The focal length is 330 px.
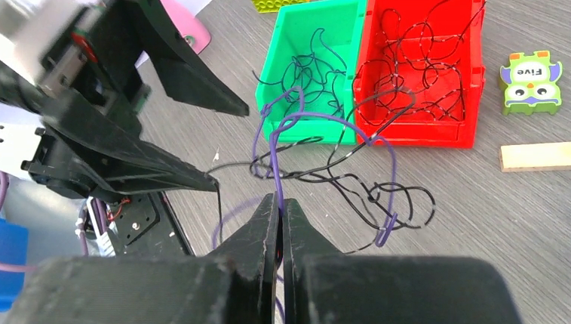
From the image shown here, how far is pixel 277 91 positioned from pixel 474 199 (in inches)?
10.30

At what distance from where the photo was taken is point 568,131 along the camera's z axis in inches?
12.82

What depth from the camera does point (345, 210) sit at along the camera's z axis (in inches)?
15.13

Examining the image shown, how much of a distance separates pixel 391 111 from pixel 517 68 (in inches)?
5.39

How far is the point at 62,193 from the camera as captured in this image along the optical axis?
438mm

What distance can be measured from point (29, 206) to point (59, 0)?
24.01 inches

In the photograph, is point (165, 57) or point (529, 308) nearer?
point (165, 57)

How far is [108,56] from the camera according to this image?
203 mm

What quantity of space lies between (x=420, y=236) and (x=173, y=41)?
29.7cm

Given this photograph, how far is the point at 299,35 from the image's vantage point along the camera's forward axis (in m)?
0.462

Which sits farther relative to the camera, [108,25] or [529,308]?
[529,308]

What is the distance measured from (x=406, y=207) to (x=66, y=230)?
555mm

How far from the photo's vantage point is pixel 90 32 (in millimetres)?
187

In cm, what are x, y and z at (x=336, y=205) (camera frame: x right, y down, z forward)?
(6.1, 5.3, 39.1)

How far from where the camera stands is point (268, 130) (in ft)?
1.377

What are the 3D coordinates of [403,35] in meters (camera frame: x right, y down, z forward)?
(0.155, -0.166, 0.428)

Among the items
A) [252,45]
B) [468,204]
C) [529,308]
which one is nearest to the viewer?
[529,308]

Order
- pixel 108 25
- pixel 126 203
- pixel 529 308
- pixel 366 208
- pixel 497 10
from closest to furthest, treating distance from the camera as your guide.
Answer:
pixel 108 25 → pixel 529 308 → pixel 366 208 → pixel 497 10 → pixel 126 203

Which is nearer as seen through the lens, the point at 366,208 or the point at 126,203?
the point at 366,208

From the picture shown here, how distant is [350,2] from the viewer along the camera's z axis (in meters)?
0.402

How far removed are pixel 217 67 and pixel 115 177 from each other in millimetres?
388

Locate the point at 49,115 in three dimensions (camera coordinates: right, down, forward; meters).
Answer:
(-0.128, -0.025, 0.176)

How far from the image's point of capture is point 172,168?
0.224m
